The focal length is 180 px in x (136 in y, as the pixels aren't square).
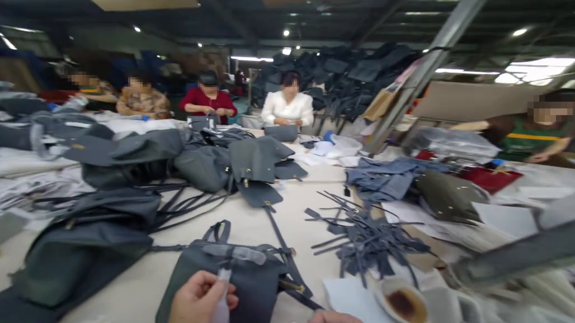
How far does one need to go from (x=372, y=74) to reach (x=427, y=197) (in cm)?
179.6

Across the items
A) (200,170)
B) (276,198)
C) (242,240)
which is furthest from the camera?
(276,198)

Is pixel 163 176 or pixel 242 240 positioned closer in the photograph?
pixel 242 240

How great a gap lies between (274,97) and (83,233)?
1.645 metres

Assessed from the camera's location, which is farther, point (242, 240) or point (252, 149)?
point (252, 149)

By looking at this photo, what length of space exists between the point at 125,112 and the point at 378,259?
2239 mm

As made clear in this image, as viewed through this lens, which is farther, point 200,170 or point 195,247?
point 200,170

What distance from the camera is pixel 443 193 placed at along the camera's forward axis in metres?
0.861

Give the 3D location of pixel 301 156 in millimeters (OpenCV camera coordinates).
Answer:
(82, -48, 1231)

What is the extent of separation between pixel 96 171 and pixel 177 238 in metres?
0.490

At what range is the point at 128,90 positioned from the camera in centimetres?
134.4

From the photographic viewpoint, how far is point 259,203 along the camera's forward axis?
0.753m

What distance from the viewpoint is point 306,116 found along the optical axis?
65.60 inches

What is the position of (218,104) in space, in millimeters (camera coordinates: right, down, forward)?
(-680, -747, 1646)

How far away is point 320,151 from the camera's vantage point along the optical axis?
1.333m

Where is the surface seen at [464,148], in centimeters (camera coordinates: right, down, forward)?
(116.0, -11.9, 145.2)

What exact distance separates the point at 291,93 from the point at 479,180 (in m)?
1.345

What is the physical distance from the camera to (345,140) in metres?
1.375

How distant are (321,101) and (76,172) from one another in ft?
7.892

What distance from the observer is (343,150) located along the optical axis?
4.557 ft

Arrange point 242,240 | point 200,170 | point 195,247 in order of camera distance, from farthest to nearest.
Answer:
point 200,170 > point 242,240 > point 195,247

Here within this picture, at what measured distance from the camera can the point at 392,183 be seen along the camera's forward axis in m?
0.964

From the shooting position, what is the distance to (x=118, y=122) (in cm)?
126.1
